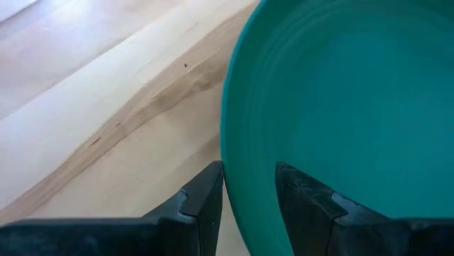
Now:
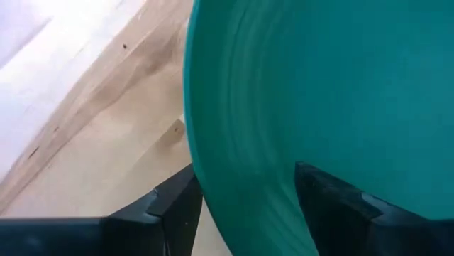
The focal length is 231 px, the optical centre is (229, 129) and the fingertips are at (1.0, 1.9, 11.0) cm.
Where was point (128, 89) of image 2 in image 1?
[184, 99]
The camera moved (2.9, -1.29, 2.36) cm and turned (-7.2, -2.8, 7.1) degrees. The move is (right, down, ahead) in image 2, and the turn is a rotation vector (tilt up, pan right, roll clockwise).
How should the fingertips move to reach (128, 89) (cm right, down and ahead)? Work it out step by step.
In image 1: (184, 99)
Lens distortion: small
Without the rotation = (184, 99) rotated by (7.2, 2.8, -7.1) degrees = (189, 75)
Parallax in x = 189 - 128 = 61 px
Pixels from centre = 189 - 229 = -40 px
Depth = (focal length * move right - pixels from centre * move ahead) / parallax = (231 * 2.9 - (-40) * 2.36) / 61 = (669.9 - (-94.4)) / 61 = 764.3 / 61 = 12.5 cm
Right of the camera = (x - centre x) * depth / focal length = (128 - 229) * 12.5 / 231 = -5.5 cm
Down from the camera = (y - centre y) * depth / focal length = (89 - 129) * 12.5 / 231 = -2.2 cm
From the fingertips = (right, down, depth) - fingertips = (-5.5, -2.2, 12.5) - (1.0, 1.9, 11.0) = (-6.5, -4.1, 1.5) cm
Would closing now pinch that exact spot? no
